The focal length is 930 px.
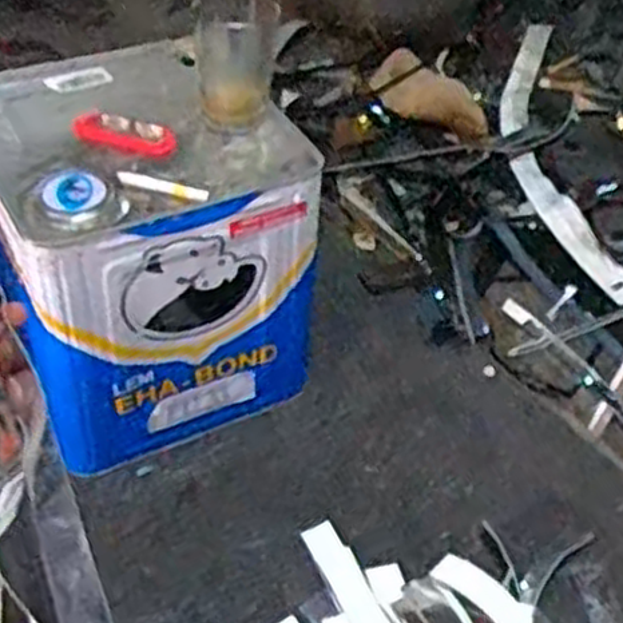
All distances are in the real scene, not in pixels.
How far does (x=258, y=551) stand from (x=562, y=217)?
56.5 cm

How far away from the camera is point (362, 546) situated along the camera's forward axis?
0.769 metres

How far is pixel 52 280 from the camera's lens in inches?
25.77

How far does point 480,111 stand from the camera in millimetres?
1170

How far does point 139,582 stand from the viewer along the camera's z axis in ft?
2.430

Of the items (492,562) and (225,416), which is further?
(225,416)

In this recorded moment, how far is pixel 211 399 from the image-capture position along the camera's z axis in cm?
81.6

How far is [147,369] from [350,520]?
8.40 inches

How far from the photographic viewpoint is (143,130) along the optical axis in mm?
728

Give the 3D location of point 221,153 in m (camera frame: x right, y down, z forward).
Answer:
(-0.070, -0.122, 0.720)

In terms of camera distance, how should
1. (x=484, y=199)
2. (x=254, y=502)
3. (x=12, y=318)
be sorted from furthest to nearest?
(x=484, y=199), (x=254, y=502), (x=12, y=318)

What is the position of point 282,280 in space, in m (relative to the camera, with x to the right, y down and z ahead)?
(-0.023, -0.026, 0.760)

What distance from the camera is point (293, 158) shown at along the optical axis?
730 mm

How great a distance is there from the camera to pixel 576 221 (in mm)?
1088

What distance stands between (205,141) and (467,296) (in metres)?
0.373

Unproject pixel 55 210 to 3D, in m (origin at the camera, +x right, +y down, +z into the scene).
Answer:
(-0.179, -0.071, 0.660)

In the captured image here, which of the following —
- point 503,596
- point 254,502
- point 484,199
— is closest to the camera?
point 503,596

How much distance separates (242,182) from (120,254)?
0.112 meters

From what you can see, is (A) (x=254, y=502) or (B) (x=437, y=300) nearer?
(A) (x=254, y=502)

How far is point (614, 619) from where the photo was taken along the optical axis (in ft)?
2.330

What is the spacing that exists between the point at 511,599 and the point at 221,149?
41.7 cm

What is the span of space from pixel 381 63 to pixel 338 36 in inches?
2.93

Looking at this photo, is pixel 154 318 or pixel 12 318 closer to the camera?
pixel 12 318
